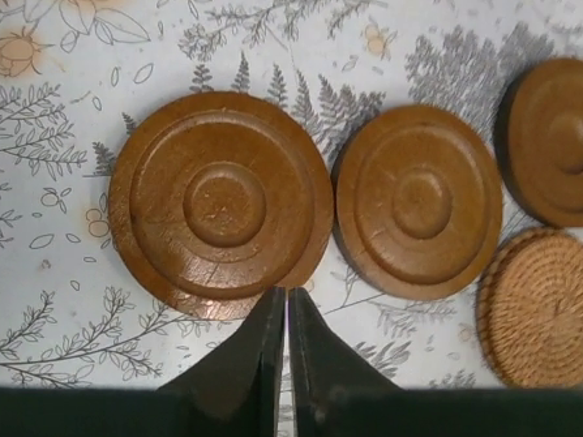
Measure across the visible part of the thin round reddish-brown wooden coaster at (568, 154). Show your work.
Real size ≈ 10.6 cm
Opposite edges: (566, 59), (566, 226)
Size in pixels = 226 - 59 = 167 px
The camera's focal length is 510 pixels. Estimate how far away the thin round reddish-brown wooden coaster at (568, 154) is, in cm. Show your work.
Distance = focal length · real size / size in pixels = 510 · 10.6 / 167 = 32.4 cm
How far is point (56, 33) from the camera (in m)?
0.226
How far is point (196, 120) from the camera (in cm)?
23.8
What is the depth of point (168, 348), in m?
0.242
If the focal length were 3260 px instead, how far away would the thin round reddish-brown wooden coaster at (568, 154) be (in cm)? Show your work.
Distance = focal length · real size / size in pixels = 3260 · 10.6 / 167 = 206.9 cm
